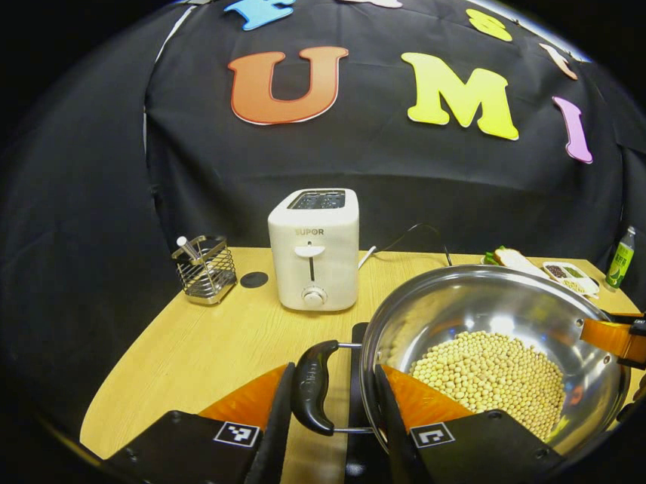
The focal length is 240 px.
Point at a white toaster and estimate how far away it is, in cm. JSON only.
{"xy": [312, 222], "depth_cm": 27.1}
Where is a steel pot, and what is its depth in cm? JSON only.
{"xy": [466, 297], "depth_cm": 22.0}
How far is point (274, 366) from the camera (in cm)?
24.2
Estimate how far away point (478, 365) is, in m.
0.182
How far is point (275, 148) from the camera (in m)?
0.485
